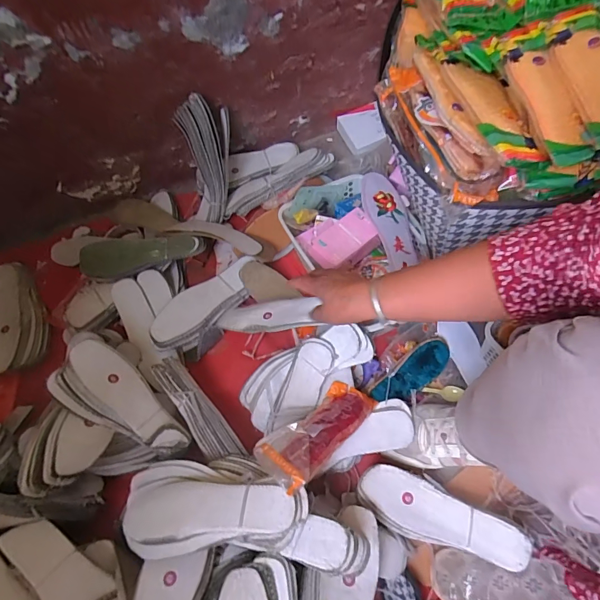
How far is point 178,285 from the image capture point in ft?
2.495

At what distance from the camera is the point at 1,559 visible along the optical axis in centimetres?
49.0

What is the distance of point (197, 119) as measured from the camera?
0.729 m

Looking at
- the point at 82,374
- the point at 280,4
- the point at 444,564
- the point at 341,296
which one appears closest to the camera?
the point at 341,296

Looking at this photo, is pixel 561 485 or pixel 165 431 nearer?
pixel 561 485

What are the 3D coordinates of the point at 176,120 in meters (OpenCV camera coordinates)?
(-0.234, -0.340, 0.740)

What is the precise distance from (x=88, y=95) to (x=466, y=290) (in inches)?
27.29

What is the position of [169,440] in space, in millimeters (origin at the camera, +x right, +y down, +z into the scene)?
(-197, 213, 593)

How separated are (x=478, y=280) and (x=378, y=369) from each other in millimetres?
303

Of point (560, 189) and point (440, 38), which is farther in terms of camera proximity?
point (440, 38)

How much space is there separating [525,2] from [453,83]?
0.140m

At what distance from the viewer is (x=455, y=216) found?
47.3 centimetres

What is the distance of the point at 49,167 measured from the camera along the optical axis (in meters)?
0.756

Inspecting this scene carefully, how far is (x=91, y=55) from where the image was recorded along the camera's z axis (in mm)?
628

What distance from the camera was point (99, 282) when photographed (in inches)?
29.11

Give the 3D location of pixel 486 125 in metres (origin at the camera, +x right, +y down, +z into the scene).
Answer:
(0.190, -0.177, 0.398)

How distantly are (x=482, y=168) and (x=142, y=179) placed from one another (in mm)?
701

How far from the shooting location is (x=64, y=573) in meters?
0.498

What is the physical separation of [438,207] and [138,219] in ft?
2.059

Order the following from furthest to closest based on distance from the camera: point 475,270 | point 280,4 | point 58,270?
point 58,270 > point 280,4 > point 475,270

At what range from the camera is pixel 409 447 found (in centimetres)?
57.1

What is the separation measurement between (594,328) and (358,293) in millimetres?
245

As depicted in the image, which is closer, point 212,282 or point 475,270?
point 475,270
